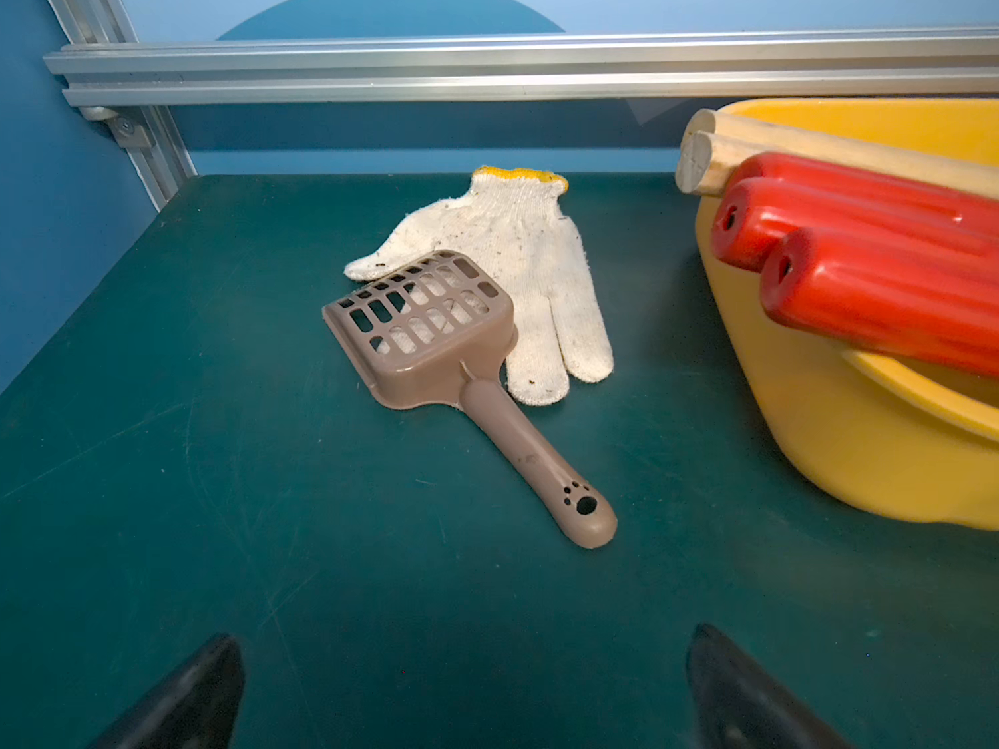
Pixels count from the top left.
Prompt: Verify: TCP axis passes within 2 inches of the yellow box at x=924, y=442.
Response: no

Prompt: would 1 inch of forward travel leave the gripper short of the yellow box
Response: yes

